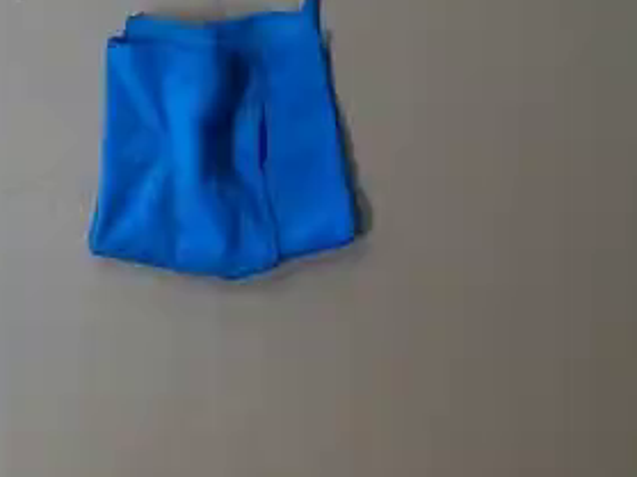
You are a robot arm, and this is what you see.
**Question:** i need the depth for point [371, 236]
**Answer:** Roughly 57.1 cm.

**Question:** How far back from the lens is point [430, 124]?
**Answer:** About 56.5 cm from the camera.

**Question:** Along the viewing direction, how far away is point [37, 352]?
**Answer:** It's about 55.2 cm away.

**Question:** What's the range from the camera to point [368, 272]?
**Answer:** Estimated at 57.4 cm.

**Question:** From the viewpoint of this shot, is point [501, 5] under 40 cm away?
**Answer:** No.

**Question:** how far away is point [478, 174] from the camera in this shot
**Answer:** Looks like 57.4 cm.

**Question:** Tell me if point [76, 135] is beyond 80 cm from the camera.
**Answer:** No.

